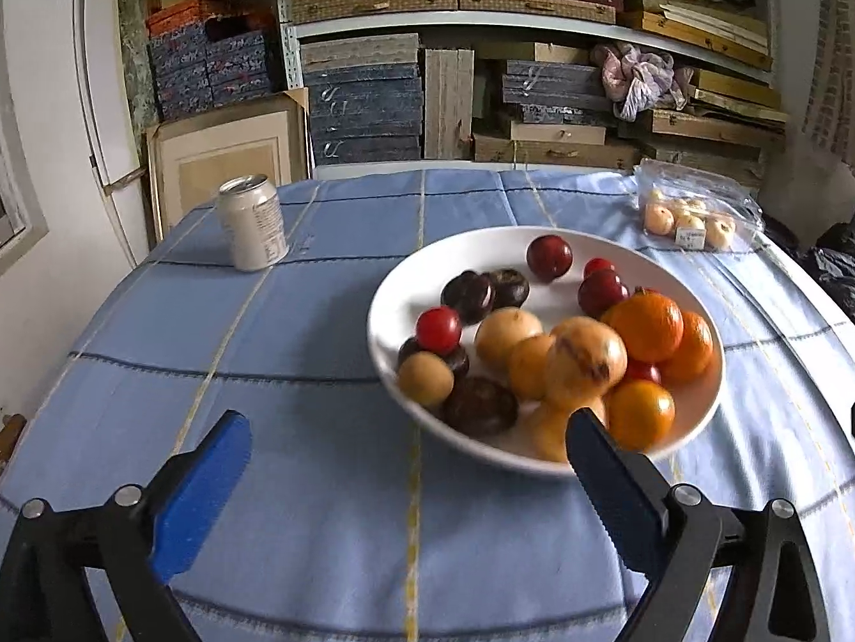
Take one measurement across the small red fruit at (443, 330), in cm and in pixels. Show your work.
Physical size ≈ 2.6 cm
Opposite edges: (416, 330), (461, 330)
Apparent size = 461 − 416 = 45 px
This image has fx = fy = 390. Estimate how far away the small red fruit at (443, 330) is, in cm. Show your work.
Depth = focal length × physical size / apparent size = 390 × 2.6 / 45 = 22.5 cm
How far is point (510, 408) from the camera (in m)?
0.201
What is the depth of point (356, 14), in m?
0.972
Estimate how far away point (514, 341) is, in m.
0.229
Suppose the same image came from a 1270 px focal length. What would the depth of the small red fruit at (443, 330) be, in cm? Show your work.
Depth = focal length × physical size / apparent size = 1270 × 2.6 / 45 = 73.4 cm
